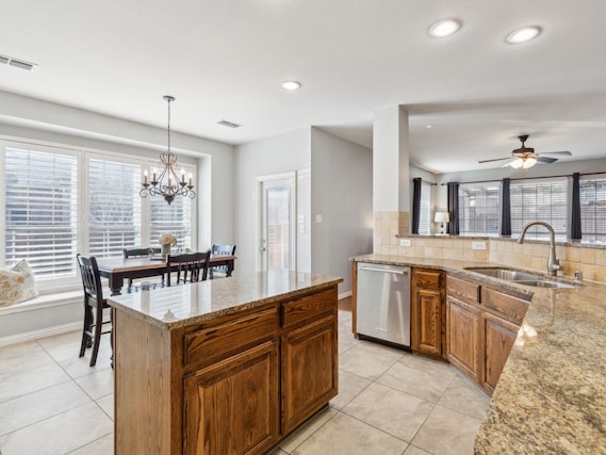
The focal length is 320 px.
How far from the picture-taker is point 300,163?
16.0ft

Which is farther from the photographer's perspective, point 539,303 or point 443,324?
point 443,324

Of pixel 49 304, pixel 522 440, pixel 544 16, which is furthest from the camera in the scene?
pixel 49 304

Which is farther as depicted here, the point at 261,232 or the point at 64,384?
the point at 261,232

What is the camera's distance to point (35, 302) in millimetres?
3745

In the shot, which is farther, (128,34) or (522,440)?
(128,34)

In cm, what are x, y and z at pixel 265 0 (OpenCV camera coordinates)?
(-23, -145, 207)

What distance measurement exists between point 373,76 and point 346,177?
2.44m

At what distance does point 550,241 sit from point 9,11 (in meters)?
4.09

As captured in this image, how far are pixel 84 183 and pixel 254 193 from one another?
2.37 meters

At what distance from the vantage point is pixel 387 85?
330 cm

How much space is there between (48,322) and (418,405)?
406 centimetres

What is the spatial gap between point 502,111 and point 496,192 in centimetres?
473

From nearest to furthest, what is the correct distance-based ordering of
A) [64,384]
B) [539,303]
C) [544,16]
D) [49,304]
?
1. [539,303]
2. [544,16]
3. [64,384]
4. [49,304]

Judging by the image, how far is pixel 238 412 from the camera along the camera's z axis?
5.16ft

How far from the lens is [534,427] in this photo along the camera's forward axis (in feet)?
1.80

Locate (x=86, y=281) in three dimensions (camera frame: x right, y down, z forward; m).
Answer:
(-2.02, 0.51, 3.11)

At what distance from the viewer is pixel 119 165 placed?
4816 mm

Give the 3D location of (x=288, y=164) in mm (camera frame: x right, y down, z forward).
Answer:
(-224, -984, 5060)

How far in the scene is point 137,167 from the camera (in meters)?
5.02

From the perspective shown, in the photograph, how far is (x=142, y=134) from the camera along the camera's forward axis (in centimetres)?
470

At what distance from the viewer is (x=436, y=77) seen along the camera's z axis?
3.07 m

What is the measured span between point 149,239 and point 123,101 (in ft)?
6.90
